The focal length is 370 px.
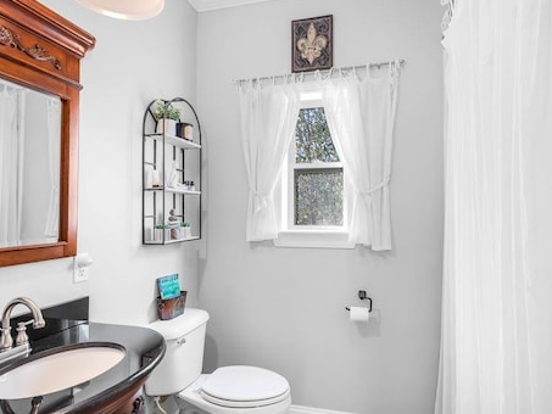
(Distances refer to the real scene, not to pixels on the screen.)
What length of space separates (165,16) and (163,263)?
1.44m

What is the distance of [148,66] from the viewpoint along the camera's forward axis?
200 cm

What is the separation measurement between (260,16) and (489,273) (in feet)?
6.91

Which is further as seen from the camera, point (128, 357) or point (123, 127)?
point (123, 127)

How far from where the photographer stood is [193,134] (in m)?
2.39

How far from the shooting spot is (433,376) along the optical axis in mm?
2129

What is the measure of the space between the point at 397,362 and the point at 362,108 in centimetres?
151

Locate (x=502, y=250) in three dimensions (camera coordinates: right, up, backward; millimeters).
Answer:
(551, -105, -905)

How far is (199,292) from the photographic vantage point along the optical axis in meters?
2.53

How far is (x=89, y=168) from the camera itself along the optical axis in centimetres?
162

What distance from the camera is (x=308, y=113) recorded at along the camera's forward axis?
8.12ft

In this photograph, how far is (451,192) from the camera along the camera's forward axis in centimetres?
178

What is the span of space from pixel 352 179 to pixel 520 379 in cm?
154

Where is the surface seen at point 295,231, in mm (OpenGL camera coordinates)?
(124, -161, -2383)

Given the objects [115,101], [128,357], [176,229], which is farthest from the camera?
[176,229]

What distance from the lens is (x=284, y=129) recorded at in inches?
92.7

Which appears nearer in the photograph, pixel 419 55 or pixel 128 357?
pixel 128 357

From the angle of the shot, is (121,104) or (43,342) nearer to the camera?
(43,342)

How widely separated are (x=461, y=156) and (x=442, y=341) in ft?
3.29

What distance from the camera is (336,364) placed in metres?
2.27

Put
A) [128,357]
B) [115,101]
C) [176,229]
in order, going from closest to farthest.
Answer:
[128,357] → [115,101] → [176,229]

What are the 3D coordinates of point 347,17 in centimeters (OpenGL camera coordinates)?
(44, 116, -227)

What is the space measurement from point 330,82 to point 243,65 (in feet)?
1.99
